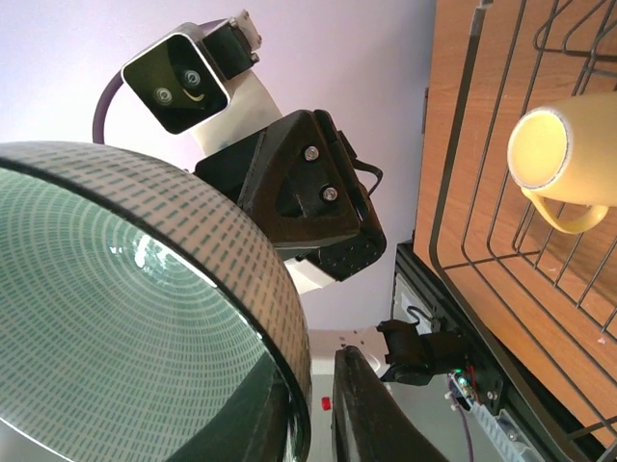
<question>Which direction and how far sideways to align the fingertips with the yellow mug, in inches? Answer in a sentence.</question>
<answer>It comes to 6.3 inches right.</answer>
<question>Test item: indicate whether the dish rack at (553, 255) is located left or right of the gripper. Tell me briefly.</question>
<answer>Right for the dish rack.</answer>
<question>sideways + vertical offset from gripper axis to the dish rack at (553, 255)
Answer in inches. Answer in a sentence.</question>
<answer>Move 10.1 inches right and 5.4 inches down.</answer>
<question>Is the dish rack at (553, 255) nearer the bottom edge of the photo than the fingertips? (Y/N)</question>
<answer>N.</answer>
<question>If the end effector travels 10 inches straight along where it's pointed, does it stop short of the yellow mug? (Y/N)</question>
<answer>N</answer>
